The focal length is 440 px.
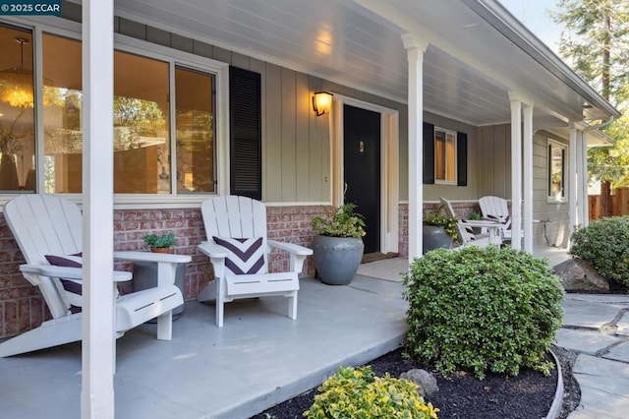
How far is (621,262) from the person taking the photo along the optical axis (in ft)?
18.1

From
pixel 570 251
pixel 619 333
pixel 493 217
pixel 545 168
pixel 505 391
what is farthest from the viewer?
pixel 545 168

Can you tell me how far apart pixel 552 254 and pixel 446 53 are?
4.81 metres

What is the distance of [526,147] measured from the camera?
243 inches

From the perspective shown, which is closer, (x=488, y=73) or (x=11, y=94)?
(x=11, y=94)

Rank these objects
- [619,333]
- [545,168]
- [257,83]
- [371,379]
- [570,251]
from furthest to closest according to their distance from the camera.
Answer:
[545,168] → [570,251] → [257,83] → [619,333] → [371,379]

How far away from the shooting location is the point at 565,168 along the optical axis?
1080 centimetres

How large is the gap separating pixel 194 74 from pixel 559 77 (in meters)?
4.03

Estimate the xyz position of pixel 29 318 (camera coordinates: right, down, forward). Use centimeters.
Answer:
(-193, 74, 300)

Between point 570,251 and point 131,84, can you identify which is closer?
point 131,84

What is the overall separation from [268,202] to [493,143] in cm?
567

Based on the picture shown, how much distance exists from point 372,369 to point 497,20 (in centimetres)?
277

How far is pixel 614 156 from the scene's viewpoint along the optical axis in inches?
506

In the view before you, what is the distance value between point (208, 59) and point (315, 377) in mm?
2964

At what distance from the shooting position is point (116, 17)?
11.1 feet

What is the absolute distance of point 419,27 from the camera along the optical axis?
3.49 m

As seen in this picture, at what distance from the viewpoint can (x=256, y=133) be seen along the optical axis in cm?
441

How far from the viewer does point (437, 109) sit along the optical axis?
7258 millimetres

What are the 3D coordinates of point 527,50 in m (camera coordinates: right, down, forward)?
(1.96, -1.47, 4.08)

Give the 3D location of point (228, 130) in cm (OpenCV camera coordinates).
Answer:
(-81, -75, 416)

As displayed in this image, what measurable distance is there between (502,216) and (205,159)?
5.80 meters

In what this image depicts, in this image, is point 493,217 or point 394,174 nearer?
point 394,174

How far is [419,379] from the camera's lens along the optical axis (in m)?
2.34
